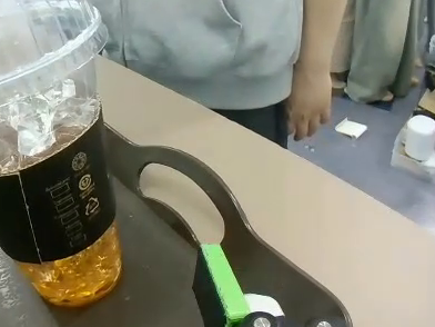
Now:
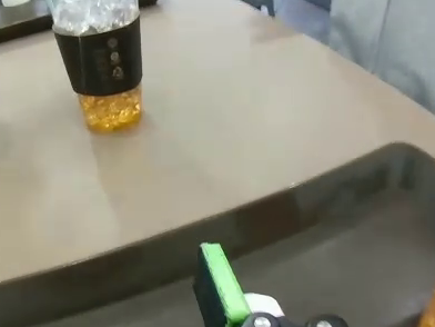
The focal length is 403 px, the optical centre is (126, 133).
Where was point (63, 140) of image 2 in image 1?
out of view
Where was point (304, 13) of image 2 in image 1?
hidden
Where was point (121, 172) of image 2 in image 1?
out of view
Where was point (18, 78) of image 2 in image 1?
out of view
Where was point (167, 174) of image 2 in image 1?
out of view
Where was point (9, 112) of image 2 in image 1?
out of view
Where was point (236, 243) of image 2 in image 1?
out of view
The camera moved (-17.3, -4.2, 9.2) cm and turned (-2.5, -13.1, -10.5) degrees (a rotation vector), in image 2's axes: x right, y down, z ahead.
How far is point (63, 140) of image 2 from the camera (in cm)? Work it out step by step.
Same point in image 1: out of view, so can't triangulate
Estimated depth ≈ 36.9 cm
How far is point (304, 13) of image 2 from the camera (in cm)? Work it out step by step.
Same point in image 1: hidden, so can't triangulate
Estimated depth ≈ 299.2 cm
